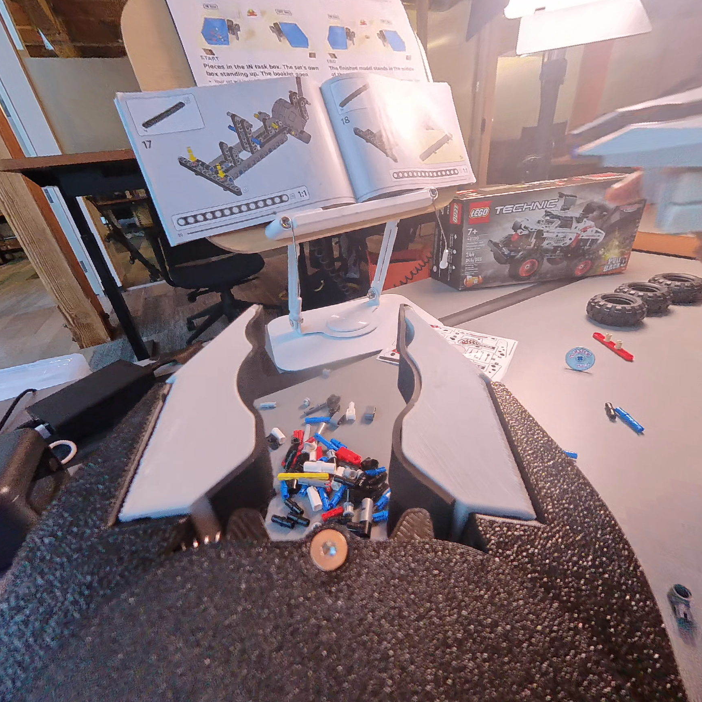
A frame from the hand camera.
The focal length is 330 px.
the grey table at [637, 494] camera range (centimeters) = 22.2
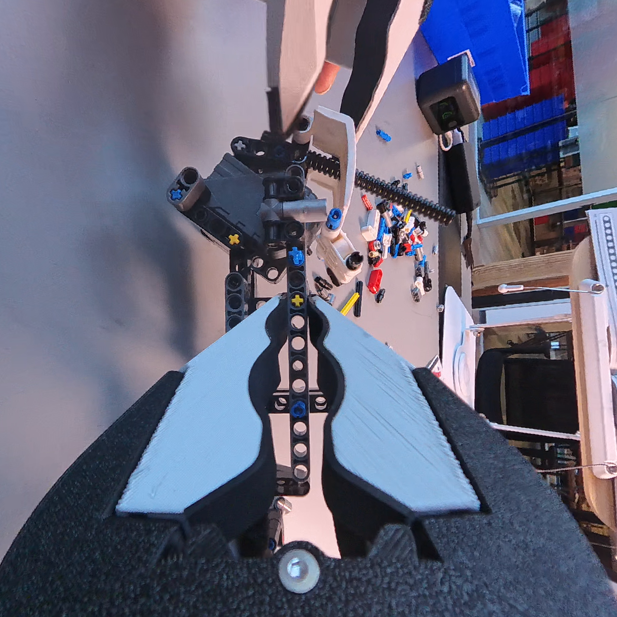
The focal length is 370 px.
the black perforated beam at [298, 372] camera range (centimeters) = 13.3
